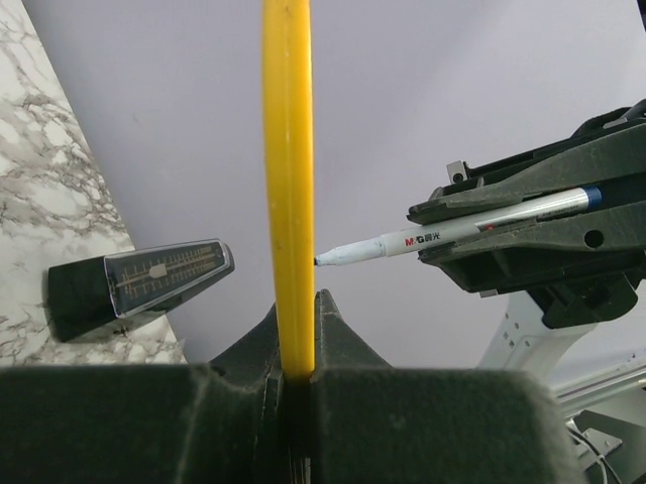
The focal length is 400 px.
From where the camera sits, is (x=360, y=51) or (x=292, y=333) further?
(x=360, y=51)

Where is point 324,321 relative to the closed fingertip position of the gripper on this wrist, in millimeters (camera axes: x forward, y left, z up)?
(-42, -6, -1)

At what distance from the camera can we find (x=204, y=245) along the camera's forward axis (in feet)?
1.599

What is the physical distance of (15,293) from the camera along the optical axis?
413 millimetres

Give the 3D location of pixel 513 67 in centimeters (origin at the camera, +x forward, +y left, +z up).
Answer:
(69.5, -33.3, 31.9)

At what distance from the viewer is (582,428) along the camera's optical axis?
0.773m

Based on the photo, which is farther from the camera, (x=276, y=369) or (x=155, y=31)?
(x=155, y=31)

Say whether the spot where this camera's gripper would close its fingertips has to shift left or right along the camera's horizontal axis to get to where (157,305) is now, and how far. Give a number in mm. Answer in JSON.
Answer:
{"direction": "left", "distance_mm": 194}

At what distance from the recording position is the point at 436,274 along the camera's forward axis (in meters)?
0.753

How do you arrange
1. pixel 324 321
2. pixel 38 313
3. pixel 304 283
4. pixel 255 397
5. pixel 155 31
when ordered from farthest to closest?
pixel 155 31
pixel 38 313
pixel 324 321
pixel 304 283
pixel 255 397

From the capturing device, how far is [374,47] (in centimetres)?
68.6

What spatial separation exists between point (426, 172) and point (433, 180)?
20 millimetres

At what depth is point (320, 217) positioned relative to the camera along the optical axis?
72.6cm

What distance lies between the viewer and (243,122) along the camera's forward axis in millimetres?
710

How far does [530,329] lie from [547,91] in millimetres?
522

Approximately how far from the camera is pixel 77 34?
2.238 ft

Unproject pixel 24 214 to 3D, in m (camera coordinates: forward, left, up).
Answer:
(0.465, 0.358, 0.039)

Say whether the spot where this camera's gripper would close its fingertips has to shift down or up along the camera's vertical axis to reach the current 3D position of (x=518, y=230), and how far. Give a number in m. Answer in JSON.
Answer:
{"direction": "up", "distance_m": 0.025}

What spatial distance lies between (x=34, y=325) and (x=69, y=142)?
0.320m

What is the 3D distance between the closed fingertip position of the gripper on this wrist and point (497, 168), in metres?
0.136

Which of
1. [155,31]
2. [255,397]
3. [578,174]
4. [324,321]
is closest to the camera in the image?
[255,397]

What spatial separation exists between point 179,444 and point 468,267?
7.11 inches

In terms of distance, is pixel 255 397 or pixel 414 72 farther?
pixel 414 72

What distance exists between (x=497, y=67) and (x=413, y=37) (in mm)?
158

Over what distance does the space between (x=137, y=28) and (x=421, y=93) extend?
51.1 cm

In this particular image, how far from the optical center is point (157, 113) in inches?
27.71

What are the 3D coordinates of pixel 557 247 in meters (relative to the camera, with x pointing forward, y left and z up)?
(0.164, -0.097, 0.000)
